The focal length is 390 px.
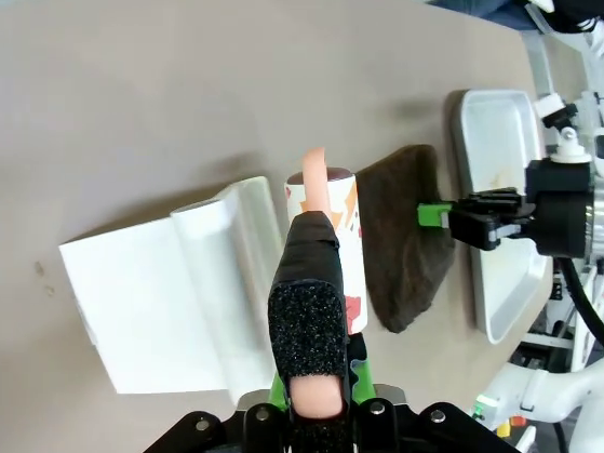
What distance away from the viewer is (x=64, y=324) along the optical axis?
203 mm

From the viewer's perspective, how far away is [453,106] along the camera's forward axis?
471mm

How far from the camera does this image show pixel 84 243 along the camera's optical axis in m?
0.197

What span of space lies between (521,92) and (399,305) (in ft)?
1.580

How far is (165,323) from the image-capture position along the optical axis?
0.654ft

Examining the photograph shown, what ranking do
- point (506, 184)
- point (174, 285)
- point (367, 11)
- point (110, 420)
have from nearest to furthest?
point (174, 285) < point (110, 420) < point (367, 11) < point (506, 184)

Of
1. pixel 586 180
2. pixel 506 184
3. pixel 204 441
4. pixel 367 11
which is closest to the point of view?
pixel 204 441

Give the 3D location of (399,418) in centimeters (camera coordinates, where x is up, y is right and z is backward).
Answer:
(-5.2, 2.7, -9.6)

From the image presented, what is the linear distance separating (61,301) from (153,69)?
16.0 centimetres

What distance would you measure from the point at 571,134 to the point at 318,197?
10.39 inches

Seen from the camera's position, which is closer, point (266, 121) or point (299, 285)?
point (299, 285)

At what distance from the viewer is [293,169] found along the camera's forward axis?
0.310m

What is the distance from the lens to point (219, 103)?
0.268m

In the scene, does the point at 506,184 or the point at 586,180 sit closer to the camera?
the point at 586,180

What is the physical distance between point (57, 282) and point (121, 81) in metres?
0.132

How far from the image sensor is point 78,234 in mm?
209

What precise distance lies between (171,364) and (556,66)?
2.154 metres

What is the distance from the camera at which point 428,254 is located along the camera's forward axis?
1.346 ft

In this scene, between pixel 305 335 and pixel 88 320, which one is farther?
pixel 88 320

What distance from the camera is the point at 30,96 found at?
0.186 m

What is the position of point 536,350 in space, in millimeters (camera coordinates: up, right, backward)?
(-753, 1459, -2045)

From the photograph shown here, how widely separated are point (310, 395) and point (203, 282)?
0.096m

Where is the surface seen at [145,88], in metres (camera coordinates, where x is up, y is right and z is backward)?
(0.091, -0.102, -0.233)
